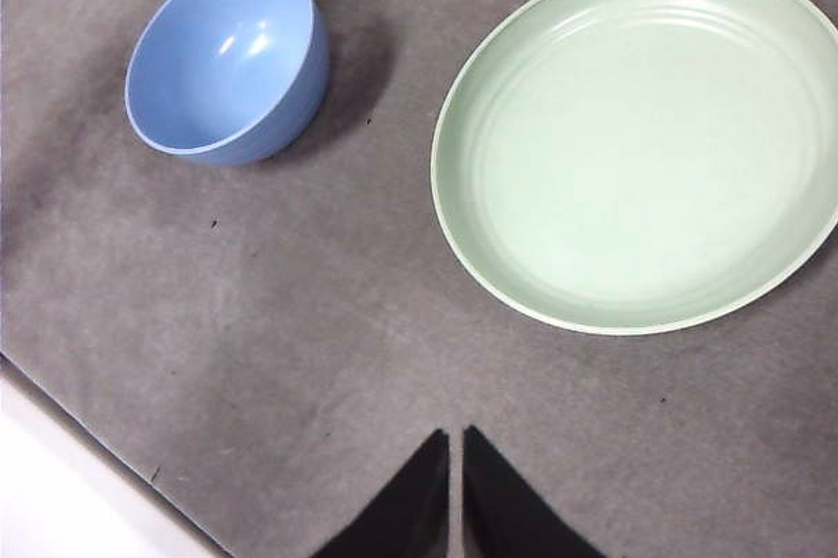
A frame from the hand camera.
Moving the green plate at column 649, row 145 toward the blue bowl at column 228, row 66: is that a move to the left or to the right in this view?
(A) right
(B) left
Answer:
(B) left
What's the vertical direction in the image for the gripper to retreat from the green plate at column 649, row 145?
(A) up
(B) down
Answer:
(B) down
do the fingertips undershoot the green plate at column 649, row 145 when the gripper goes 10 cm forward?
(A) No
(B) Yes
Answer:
(B) Yes
